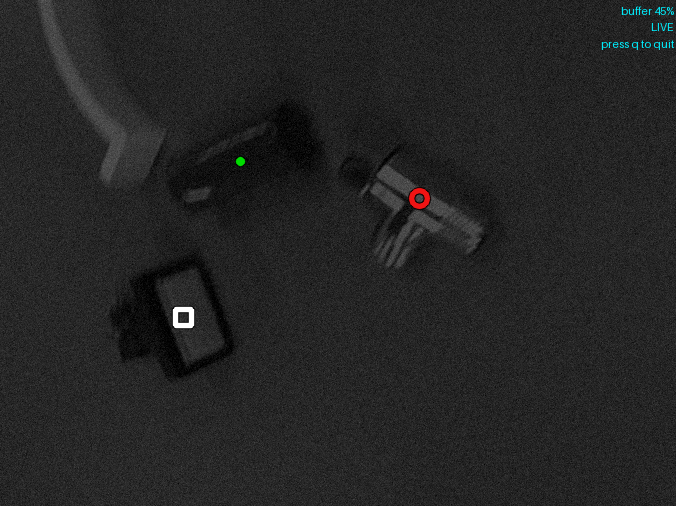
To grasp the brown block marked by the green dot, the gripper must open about 2.4 cm.
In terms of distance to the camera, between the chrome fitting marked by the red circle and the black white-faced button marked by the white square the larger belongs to the black white-faced button.
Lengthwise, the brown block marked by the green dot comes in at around 6.3 cm.
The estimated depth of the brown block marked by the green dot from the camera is 29.0 cm.
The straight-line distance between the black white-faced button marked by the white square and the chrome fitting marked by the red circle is 12.8 cm.
